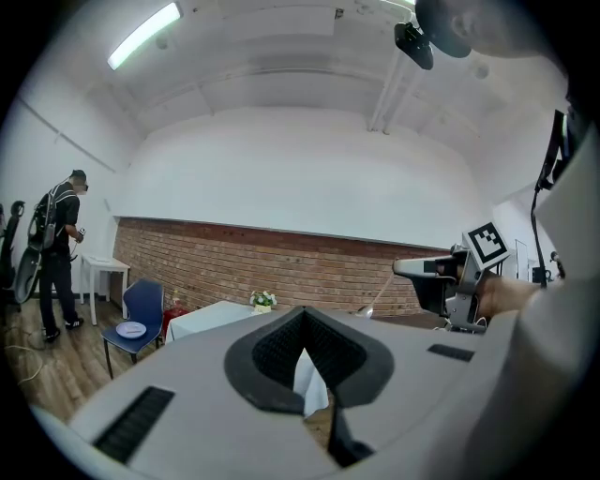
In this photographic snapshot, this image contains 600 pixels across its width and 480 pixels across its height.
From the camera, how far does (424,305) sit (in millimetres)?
188

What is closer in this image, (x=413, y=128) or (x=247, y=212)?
(x=247, y=212)

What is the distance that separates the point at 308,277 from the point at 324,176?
2.941 feet

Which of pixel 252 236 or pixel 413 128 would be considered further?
pixel 413 128

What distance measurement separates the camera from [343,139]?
4.194ft

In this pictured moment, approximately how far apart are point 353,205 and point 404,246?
2.188 feet

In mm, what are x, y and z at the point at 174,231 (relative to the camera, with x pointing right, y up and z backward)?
(-1387, 87, -1266)

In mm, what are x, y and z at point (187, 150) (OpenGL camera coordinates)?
(-1387, 1098, -1305)

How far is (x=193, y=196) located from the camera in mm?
1180

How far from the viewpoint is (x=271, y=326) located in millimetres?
75

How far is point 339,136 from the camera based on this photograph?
128.6 centimetres

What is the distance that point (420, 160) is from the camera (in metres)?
1.251

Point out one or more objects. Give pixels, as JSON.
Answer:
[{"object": "spoon", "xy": [367, 310]}, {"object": "person", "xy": [59, 244]}]

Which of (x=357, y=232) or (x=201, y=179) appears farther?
(x=201, y=179)

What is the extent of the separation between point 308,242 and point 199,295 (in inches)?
46.03

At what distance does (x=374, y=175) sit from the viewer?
119.5 centimetres

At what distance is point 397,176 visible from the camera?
3.938ft

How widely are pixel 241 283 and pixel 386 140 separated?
7.112 ft
